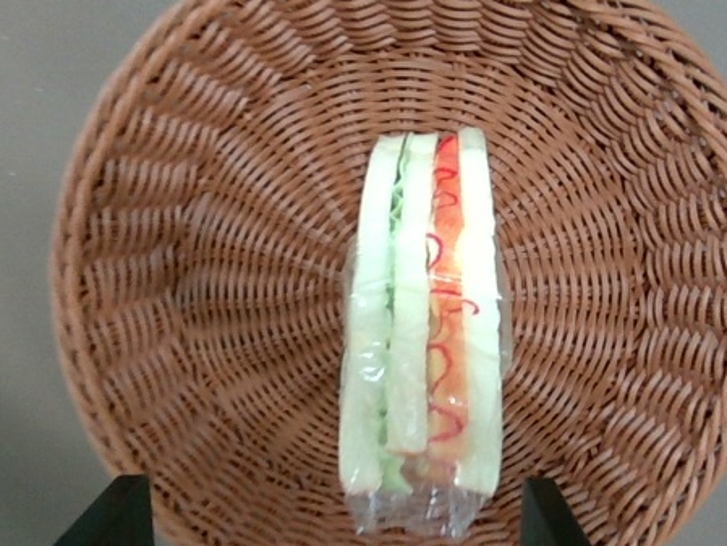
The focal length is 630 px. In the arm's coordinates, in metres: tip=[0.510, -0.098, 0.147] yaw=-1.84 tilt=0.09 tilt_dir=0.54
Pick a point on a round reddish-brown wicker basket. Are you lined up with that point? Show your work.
Round reddish-brown wicker basket: at (209, 204)
Going straight down, the gripper lands at: (351, 456)
Gap right in the image ~ -0.078 m
Gap up in the image ~ 0.077 m
Image right, in the arm's axes = (cos(yaw), sin(yaw)) = (cos(-1.84), sin(-1.84)) = (-0.266, -0.964)
Image up, in the arm's axes = (-sin(yaw), cos(yaw)) = (0.964, -0.266)
Move = gap right * image right + gap up * image up = -0.078 * (-0.266, -0.964) + 0.077 * (0.964, -0.266) = (0.095, 0.055) m
Goal = tip + move = (0.510, -0.098) + (0.095, 0.055) = (0.605, -0.043) m
Distance to move = sqrt(0.095**2 + 0.055**2) = 0.110 m
Lined up (within 0.02 m)? 0.110 >= 0.02, so no
